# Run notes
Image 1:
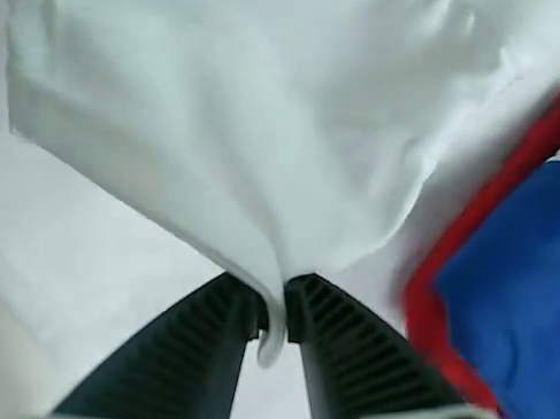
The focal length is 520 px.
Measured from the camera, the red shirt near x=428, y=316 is 215 millimetres away.
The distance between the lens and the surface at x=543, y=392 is 212 millimetres.
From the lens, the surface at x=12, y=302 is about 206 millimetres away.
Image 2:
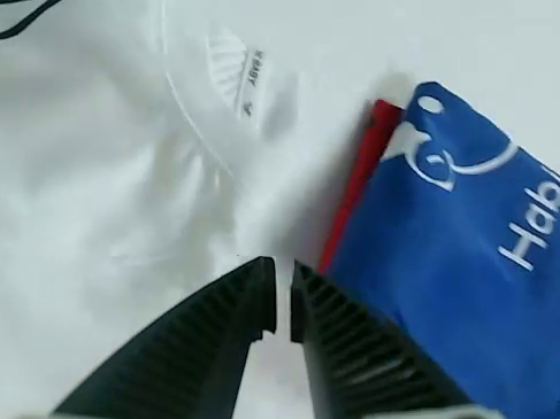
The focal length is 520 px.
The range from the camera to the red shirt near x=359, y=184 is 259 millimetres.
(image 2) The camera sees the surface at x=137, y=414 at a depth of 83 millimetres.
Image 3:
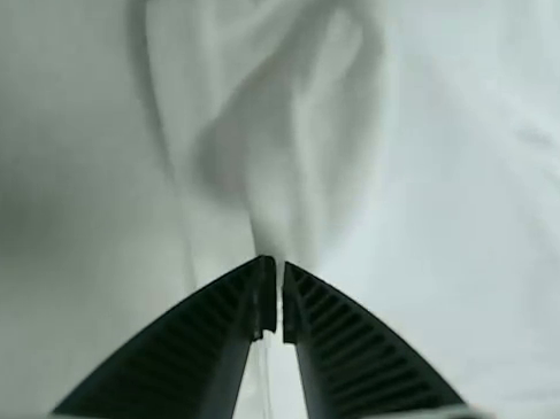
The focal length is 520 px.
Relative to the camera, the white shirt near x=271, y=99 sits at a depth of 129 millimetres.
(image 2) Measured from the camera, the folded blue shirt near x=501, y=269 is 250 millimetres away.
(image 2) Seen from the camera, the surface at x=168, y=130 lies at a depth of 239 millimetres.
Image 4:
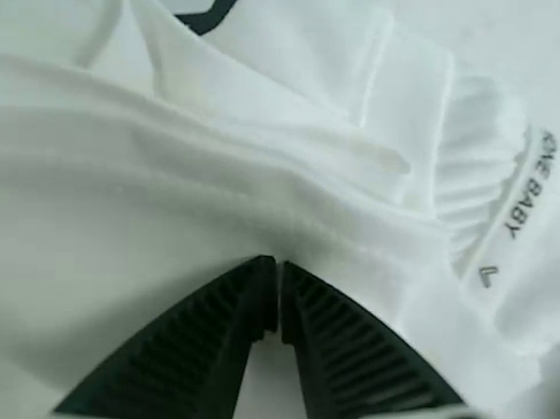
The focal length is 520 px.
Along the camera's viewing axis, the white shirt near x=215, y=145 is 131 millimetres out.
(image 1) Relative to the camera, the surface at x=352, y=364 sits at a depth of 95 millimetres.
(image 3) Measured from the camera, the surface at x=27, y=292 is 145 millimetres away.
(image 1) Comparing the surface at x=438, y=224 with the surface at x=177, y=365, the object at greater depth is the surface at x=438, y=224.
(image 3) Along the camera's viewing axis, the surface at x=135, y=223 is 140 millimetres out.
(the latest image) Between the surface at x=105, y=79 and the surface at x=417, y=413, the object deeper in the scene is the surface at x=105, y=79.
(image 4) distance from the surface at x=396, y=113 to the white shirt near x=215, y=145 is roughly 49 millimetres
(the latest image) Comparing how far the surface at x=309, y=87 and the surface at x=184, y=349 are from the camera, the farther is the surface at x=309, y=87.
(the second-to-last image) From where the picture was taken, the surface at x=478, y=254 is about 146 millimetres away.
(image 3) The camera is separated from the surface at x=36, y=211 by 138 millimetres.
